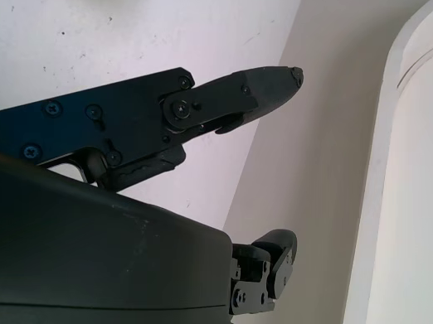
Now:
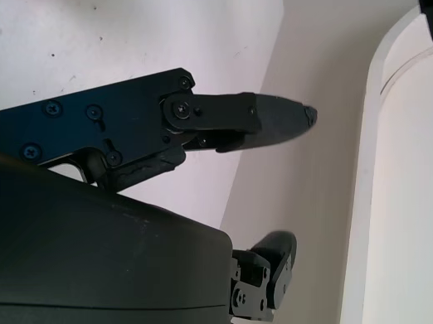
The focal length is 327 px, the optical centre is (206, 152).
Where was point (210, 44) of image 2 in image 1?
[222, 28]
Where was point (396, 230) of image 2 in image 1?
[407, 223]
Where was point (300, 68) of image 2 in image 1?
[316, 56]
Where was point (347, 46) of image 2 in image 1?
[366, 34]
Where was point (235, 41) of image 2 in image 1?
[249, 26]
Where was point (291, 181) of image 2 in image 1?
[302, 169]
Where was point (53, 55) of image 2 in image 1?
[63, 33]
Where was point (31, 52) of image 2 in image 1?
[42, 30]
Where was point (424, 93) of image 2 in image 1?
out of view
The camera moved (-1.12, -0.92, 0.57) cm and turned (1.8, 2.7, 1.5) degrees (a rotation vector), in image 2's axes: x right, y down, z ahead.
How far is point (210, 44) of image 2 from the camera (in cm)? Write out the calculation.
Same point in image 1: (222, 28)
Lens distortion: small
Without the rotation = (222, 28) rotated by (-1.8, -2.7, -1.5) degrees = (203, 40)
Parallax in x = 203 - 210 = -7 px, too small to triangulate
Depth ≈ 56.1 cm
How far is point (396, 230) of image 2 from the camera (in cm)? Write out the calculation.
Same point in image 1: (407, 223)
Lens distortion: small
Without the rotation = (407, 223) rotated by (-1.8, -2.7, -1.5) degrees = (390, 227)
Parallax in x = 390 - 396 = -6 px, too small to triangulate
Depth ≈ 78.9 cm
